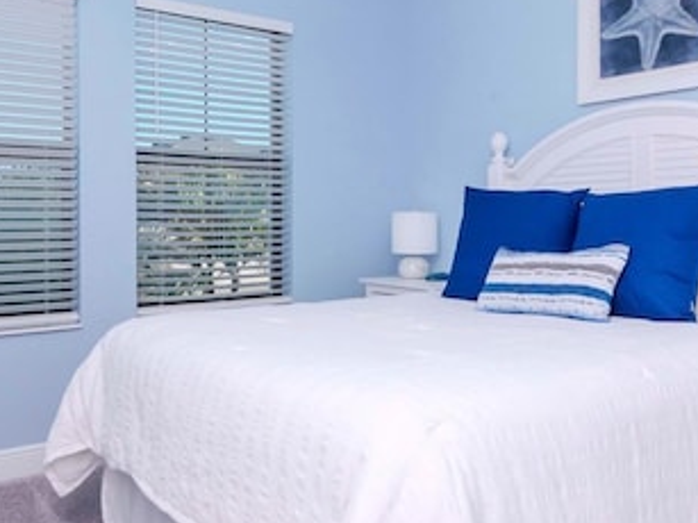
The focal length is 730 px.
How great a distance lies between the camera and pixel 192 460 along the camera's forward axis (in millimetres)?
1648

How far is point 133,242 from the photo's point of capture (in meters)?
3.15

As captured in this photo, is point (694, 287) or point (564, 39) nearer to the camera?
point (694, 287)

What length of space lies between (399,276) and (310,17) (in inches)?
56.1

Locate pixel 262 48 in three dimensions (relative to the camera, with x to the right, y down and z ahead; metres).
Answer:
(-0.43, -1.05, 3.55)

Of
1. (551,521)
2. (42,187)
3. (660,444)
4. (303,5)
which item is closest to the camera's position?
(551,521)

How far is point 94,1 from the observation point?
9.83 feet

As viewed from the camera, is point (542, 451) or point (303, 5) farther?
point (303, 5)

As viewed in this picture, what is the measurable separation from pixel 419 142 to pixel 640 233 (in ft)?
5.75

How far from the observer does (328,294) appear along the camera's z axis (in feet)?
12.5

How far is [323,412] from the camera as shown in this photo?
4.35 ft

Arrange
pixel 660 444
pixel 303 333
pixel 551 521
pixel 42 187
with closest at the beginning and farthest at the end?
pixel 551 521
pixel 660 444
pixel 303 333
pixel 42 187

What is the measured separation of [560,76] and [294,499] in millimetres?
2516

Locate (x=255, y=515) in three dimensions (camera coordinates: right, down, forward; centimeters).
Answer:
(-18, 49, 143)

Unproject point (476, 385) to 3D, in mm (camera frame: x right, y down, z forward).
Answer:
(231, 225, 1365)

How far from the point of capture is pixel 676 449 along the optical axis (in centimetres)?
153

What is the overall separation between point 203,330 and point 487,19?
2.34 meters

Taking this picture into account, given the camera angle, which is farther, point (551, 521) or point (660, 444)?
point (660, 444)

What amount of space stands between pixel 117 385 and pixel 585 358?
49.1 inches

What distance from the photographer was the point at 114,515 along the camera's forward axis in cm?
222

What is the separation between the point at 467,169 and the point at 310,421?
8.45 feet

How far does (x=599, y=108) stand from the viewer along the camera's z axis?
3.12 meters

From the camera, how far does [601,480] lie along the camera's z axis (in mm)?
1358
